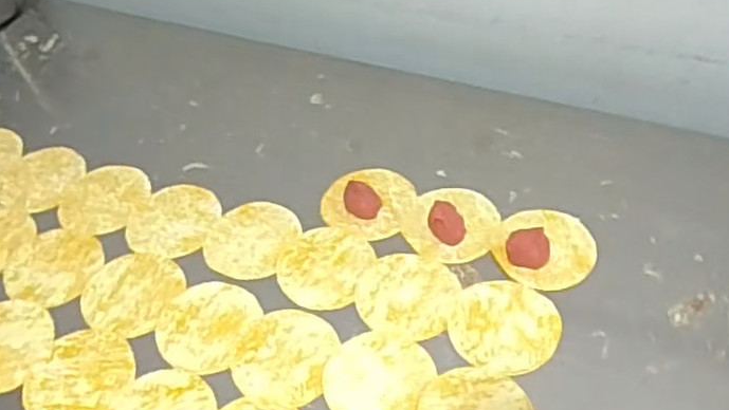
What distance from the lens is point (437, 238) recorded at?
633 mm

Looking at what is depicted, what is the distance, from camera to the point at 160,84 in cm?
78.9

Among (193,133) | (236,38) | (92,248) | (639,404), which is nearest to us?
(639,404)

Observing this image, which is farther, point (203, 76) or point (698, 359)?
point (203, 76)

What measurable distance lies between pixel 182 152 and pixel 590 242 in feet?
1.27

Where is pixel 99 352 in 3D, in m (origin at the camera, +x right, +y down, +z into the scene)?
(-0.206, 0.115, 0.581)

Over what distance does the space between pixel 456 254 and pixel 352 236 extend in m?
0.09

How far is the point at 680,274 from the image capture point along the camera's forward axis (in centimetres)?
59.7

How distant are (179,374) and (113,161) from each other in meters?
0.25

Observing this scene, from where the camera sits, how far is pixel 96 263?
0.64 m

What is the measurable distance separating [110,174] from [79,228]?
66 mm

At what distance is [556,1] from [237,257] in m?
0.39

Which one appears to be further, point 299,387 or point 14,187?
point 14,187

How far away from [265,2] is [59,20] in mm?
252

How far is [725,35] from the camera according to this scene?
2.204ft

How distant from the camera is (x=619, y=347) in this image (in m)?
0.56

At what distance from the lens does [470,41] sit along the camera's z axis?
757mm

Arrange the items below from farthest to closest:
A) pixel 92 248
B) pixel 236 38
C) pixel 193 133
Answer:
1. pixel 236 38
2. pixel 193 133
3. pixel 92 248

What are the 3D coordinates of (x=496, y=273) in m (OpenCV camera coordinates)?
(0.108, 0.056, 0.608)

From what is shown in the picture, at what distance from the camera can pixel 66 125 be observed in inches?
29.75

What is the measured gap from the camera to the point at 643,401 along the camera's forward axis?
0.53 metres

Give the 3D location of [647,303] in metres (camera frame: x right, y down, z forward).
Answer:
(0.221, 0.077, 0.581)

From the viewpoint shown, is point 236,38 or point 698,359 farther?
point 236,38
